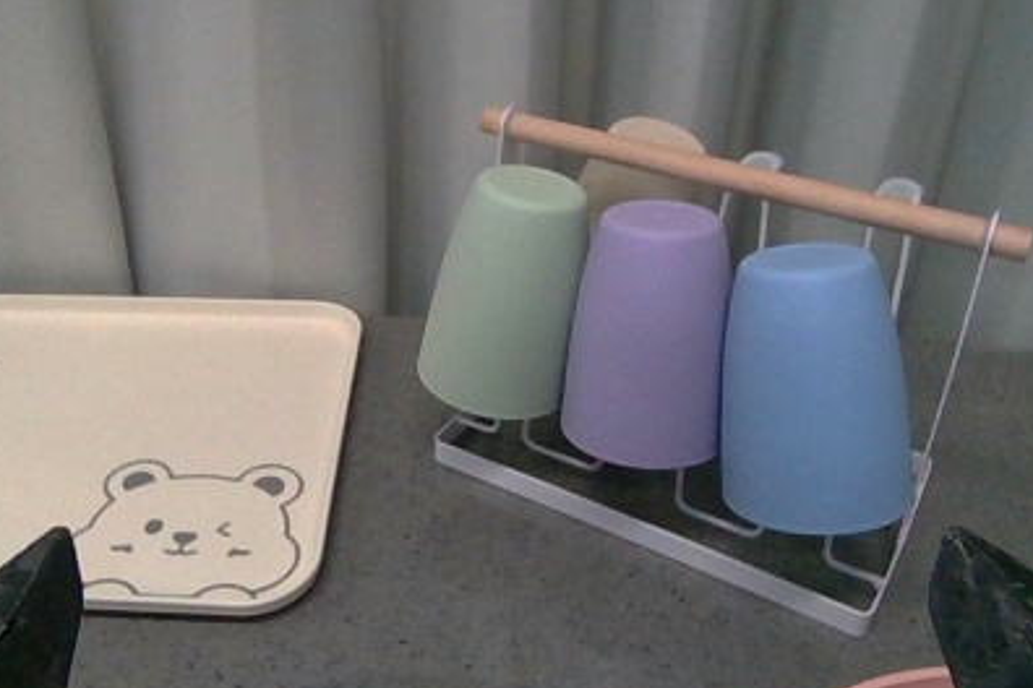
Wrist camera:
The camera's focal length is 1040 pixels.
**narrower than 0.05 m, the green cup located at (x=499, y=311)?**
No.

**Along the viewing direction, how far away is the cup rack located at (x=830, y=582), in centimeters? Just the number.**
46.7

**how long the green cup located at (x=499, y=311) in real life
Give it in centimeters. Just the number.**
12.1

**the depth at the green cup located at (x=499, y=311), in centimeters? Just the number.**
48.0

